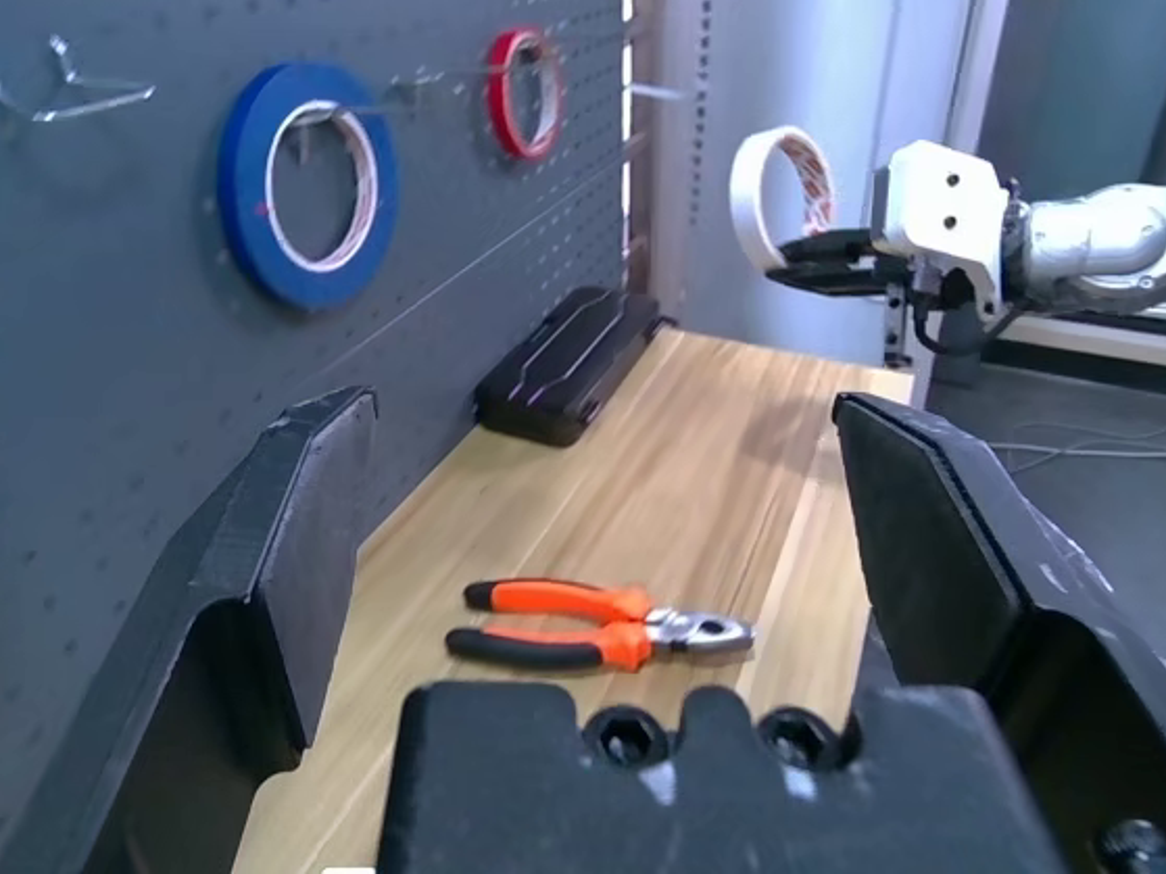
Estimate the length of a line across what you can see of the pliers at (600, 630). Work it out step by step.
Real size ≈ 4.0 cm
Edges: (598, 667), (603, 592)
Size in the image = √((603 − 598)² + (667 − 592)²) = 75 px
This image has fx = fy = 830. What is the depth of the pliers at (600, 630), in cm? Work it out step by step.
Depth = focal length × real size ÷ size in the image = 830 × 4.0 ÷ 75 = 44.3 cm
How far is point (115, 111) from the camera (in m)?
0.31
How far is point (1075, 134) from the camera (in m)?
1.62
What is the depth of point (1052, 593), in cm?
7.8
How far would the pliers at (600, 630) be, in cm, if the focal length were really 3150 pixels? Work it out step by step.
Depth = focal length × real size ÷ size in the image = 3150 × 4.0 ÷ 75 = 168.0 cm
